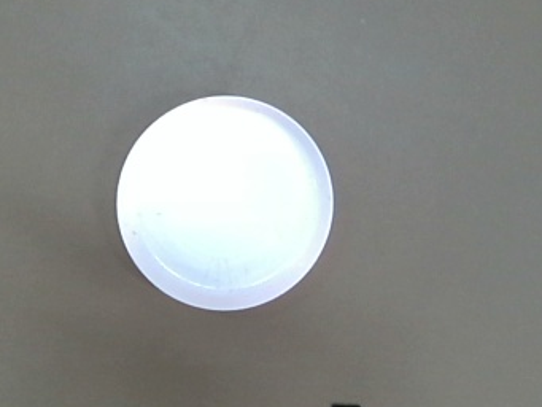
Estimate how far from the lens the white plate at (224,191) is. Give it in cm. around 53.9 centimeters
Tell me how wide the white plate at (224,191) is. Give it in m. around 0.186 meters
